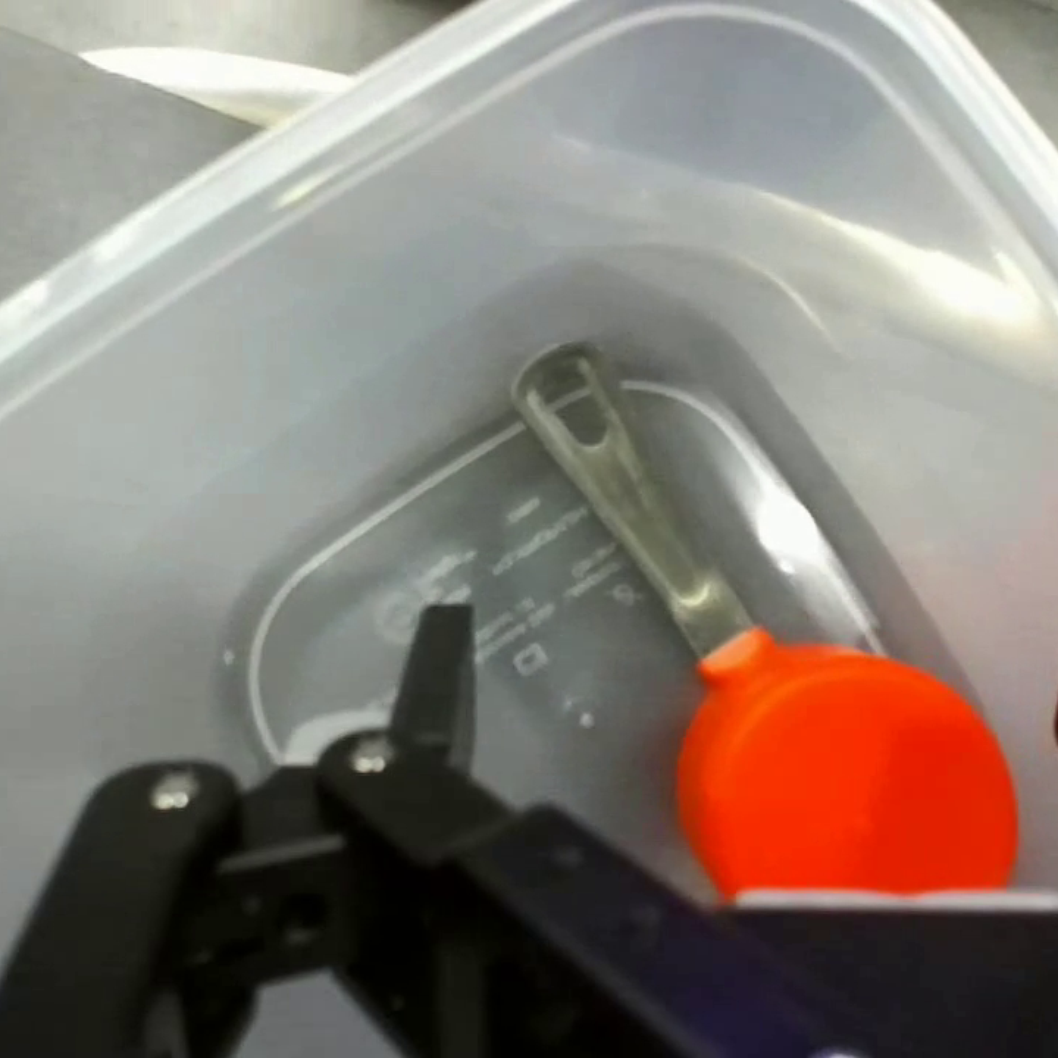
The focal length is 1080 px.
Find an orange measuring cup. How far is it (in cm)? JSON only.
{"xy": [842, 773], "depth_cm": 18.2}
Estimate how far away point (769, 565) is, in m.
0.21
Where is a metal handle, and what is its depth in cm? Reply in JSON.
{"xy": [607, 468], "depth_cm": 20.8}
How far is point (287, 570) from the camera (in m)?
0.21
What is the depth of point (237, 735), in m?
0.21
